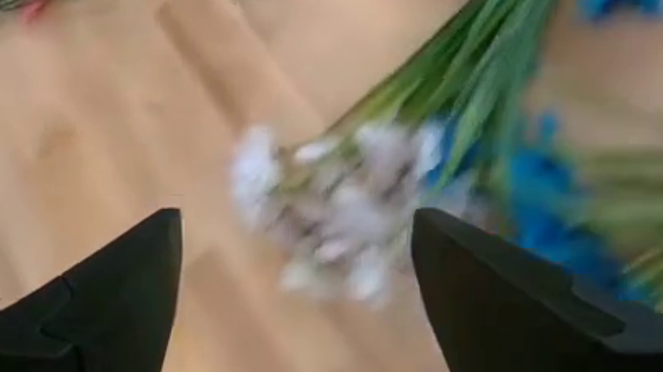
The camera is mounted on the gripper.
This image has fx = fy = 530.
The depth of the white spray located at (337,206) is 21 cm.
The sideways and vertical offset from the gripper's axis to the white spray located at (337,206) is 2 cm right and 4 cm down.
